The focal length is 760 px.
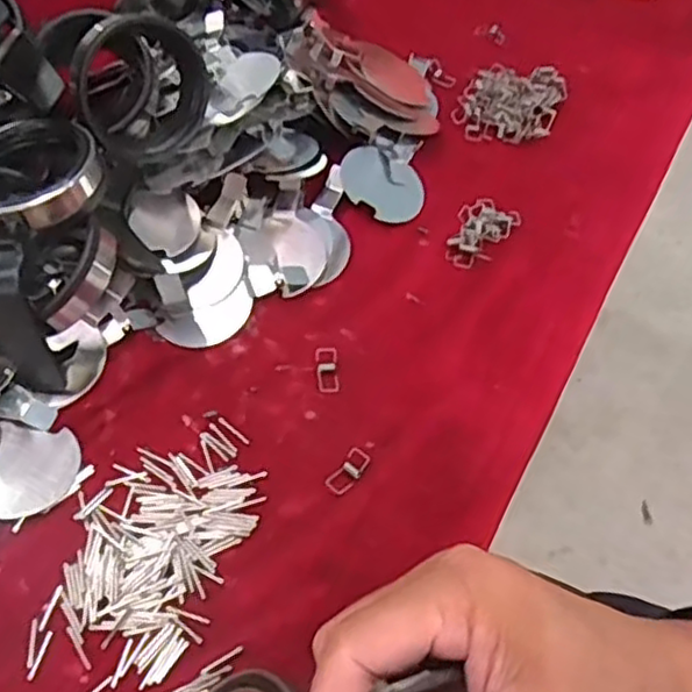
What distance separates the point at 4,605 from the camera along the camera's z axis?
32.2 cm

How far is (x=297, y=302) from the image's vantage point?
0.42 m

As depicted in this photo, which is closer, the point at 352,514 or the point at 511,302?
the point at 352,514

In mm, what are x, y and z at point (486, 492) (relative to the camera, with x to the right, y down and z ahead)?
(67, 70, 364)

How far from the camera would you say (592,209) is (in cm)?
47.8

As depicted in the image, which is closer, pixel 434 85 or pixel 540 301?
pixel 540 301

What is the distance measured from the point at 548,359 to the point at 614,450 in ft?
2.86

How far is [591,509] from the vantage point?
114.3 centimetres

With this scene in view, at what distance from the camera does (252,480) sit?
363 mm

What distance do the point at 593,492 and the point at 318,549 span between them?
2.994 feet

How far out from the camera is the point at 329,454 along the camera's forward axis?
0.37m

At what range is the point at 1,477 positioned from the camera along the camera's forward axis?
351 millimetres

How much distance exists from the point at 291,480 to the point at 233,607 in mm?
65

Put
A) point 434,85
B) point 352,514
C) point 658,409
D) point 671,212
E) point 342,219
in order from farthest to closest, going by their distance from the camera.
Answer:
point 671,212 → point 658,409 → point 434,85 → point 342,219 → point 352,514

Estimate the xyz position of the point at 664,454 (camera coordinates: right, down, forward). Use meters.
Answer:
(0.509, 0.173, 1.222)

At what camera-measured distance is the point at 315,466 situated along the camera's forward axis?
14.52 inches

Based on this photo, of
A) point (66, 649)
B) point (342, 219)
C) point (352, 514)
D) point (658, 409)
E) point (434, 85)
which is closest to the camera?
point (66, 649)

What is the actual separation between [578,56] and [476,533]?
1.265 ft

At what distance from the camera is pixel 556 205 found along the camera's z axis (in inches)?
18.87

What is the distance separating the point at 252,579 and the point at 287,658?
1.49 inches

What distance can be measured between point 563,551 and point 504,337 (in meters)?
0.78

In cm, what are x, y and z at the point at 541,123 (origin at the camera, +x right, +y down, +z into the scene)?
(13.2, -15.0, 52.3)

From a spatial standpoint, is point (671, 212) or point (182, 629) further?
point (671, 212)
